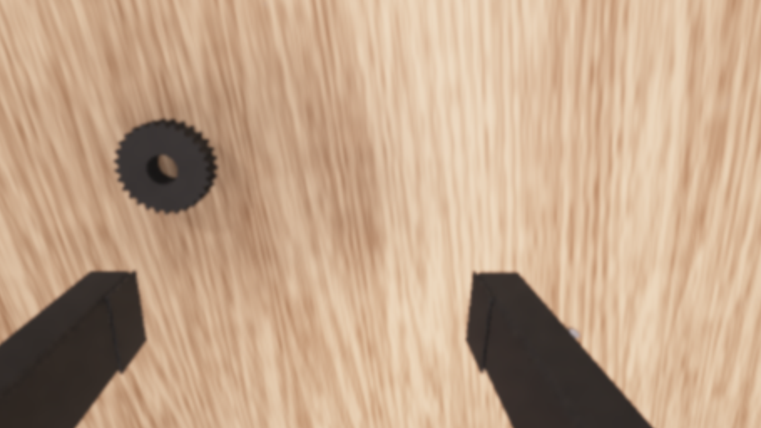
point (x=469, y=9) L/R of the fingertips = right
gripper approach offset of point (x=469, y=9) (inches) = 3.2
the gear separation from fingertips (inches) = 4.2
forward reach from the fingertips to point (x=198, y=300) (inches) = 3.3
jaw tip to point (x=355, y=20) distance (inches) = 4.7
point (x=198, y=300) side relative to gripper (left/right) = left
